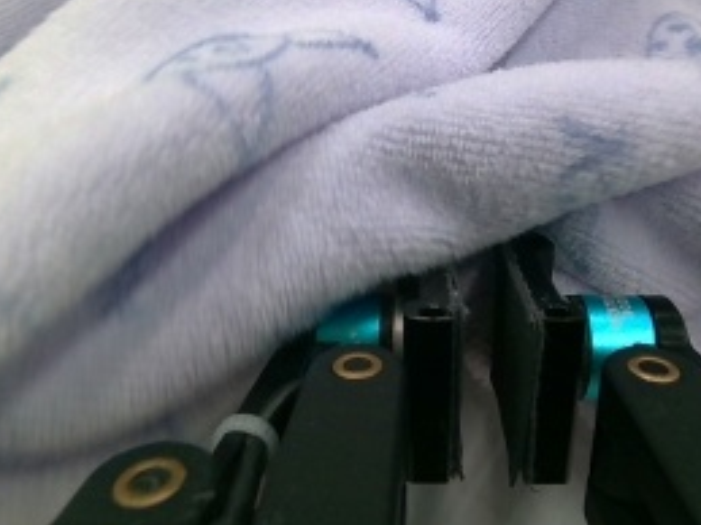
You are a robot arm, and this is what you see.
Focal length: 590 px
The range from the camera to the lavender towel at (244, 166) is 8.4 cm.
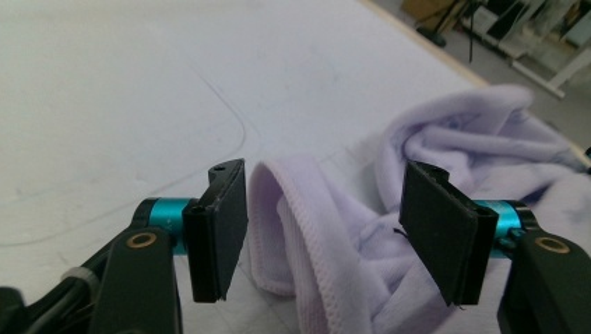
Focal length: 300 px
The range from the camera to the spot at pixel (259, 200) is 13.0 cm.
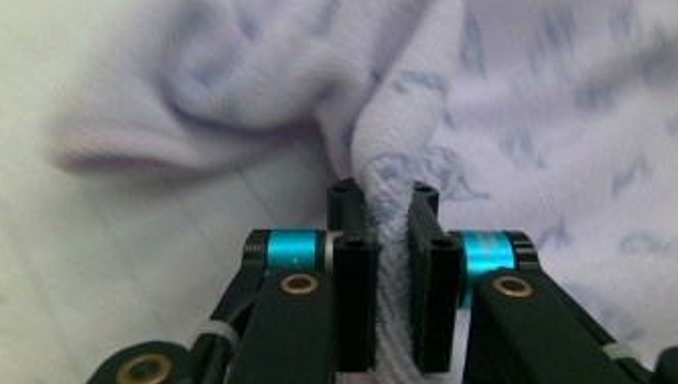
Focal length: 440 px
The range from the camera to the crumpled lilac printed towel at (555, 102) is 16.5 cm.
